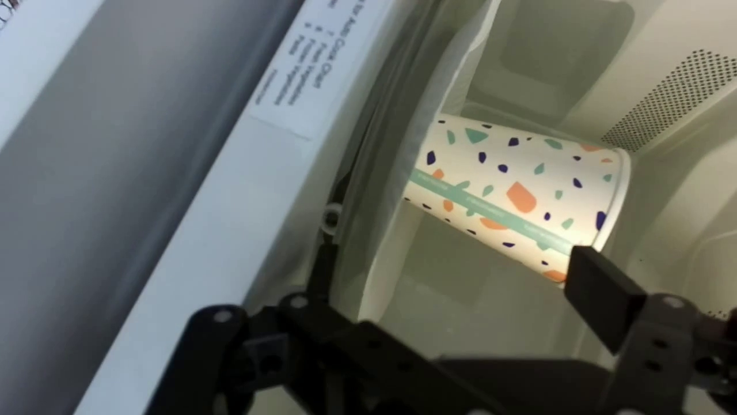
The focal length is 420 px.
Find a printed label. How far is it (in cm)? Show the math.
Location: (323, 49)
Endpoints: (284, 39), (350, 72)
Size in pixels = sqrt((350 - 284)^2 + (72 - 39)^2) = 74 px
Actual size ≈ 2.6 cm
Depth = focal length * actual size / size in pixels = 420 * 2.6 / 74 = 14.8 cm
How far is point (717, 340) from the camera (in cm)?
10.9
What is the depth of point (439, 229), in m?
0.445
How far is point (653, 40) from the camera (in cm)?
28.8
